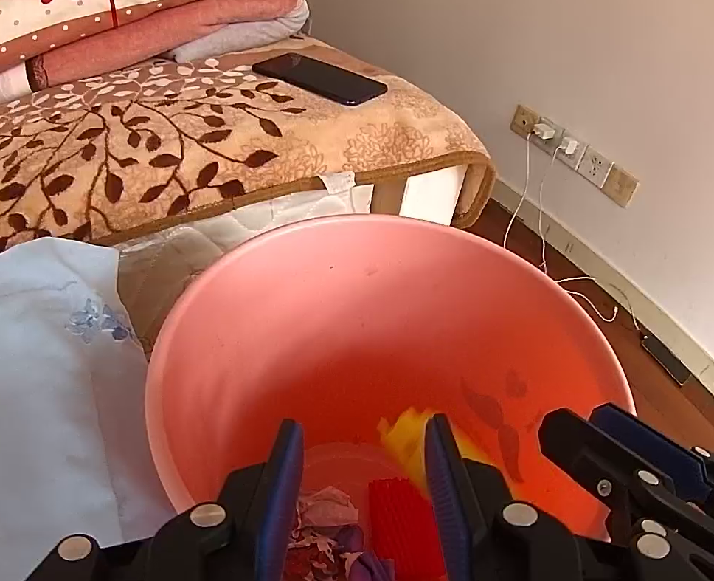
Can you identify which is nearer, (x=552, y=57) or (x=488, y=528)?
(x=488, y=528)

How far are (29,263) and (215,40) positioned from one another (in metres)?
0.420

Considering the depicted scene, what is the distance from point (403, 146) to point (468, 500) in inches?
16.06

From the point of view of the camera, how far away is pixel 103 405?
0.185 m

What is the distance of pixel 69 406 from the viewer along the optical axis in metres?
0.175

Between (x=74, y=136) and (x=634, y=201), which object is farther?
(x=634, y=201)

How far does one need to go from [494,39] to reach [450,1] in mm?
225

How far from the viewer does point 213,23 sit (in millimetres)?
487

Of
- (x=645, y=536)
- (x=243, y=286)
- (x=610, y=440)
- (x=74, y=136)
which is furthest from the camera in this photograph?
(x=74, y=136)

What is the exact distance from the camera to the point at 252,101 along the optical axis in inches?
16.51

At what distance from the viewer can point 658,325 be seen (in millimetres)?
1015

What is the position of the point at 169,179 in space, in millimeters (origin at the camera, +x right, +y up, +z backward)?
(-150, 90, -336)

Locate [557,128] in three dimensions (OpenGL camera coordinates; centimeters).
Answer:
(55.2, 45.6, -111.9)

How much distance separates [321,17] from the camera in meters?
1.810

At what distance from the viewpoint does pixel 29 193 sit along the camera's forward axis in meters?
0.284

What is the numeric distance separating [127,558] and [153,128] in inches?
14.83

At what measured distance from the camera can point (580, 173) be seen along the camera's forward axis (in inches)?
43.65

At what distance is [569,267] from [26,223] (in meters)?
1.227

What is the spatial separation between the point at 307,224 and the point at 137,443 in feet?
0.478

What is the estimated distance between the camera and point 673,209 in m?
0.926

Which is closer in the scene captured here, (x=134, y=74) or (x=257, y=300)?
(x=257, y=300)

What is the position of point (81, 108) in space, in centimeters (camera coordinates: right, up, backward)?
(-27.1, 18.2, -36.3)

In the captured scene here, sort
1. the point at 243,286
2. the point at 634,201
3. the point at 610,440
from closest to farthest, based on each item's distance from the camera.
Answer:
1. the point at 610,440
2. the point at 243,286
3. the point at 634,201
